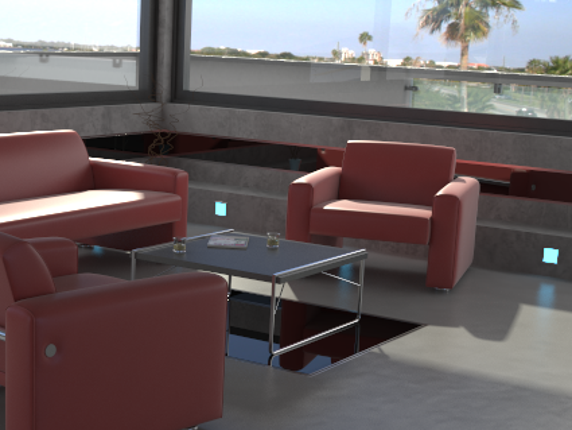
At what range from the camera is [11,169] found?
8.05m

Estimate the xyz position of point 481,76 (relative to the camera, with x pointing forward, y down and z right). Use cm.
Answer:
(953, -107, 151)

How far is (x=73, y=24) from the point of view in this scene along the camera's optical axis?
9.94 meters

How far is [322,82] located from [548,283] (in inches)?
110

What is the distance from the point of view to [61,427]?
14.3 feet

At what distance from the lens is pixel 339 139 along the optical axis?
32.8 feet

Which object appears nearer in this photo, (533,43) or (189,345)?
(189,345)

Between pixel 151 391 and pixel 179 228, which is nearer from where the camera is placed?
pixel 151 391

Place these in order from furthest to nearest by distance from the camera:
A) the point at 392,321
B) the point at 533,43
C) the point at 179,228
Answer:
the point at 533,43, the point at 179,228, the point at 392,321

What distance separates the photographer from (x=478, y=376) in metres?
6.08

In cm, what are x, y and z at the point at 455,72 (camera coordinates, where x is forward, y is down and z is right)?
(963, -111, 133)

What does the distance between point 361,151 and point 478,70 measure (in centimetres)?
132

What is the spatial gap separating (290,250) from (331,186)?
175cm

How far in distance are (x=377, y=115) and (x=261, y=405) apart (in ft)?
16.1

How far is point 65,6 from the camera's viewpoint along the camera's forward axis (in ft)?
32.3

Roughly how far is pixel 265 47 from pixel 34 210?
12.3 feet

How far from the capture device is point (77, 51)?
10025mm

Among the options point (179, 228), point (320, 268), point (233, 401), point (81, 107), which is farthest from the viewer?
point (81, 107)

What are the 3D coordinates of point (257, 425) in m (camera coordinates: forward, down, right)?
(5.13, 0.91, -0.12)

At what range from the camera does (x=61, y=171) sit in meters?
8.47

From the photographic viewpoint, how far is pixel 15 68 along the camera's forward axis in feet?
30.9

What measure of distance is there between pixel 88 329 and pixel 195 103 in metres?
6.59
